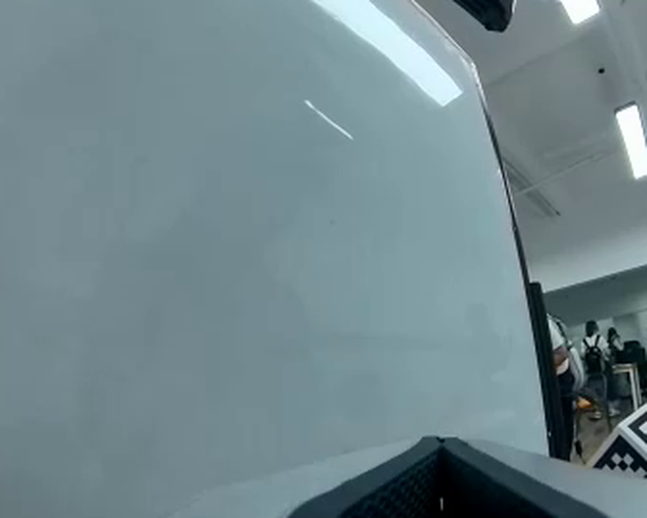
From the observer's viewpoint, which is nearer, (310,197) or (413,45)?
(310,197)

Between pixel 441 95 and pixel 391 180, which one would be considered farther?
pixel 441 95

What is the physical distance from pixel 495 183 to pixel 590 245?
427.2 centimetres

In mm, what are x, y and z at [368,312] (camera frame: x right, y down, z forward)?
(29, 36, 193)

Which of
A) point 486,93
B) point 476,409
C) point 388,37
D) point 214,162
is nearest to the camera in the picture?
point 214,162

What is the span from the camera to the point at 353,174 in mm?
231

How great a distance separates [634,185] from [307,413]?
15.319 ft

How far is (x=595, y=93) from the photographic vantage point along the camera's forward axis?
174.6 cm

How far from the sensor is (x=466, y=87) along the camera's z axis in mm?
468

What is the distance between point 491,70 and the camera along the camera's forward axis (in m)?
1.99

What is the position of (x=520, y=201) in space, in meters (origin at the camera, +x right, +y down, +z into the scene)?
(2.654, -0.897, 3.393)

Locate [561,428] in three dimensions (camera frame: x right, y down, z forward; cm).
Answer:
(30.0, 23.0, 25.6)

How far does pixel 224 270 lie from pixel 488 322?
0.815 ft

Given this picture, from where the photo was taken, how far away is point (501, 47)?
1774 millimetres

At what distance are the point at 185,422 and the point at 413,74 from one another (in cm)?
42.8

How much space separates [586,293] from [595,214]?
147.0 cm

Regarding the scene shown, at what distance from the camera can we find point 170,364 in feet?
0.43

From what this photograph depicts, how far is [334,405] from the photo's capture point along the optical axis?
0.16m

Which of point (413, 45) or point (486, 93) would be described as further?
point (486, 93)

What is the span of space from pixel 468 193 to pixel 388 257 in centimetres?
18.6

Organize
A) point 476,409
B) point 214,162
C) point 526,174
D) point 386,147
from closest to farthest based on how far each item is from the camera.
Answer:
point 214,162
point 476,409
point 386,147
point 526,174

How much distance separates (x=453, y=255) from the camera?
10.51 inches

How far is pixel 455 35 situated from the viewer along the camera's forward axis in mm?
1827
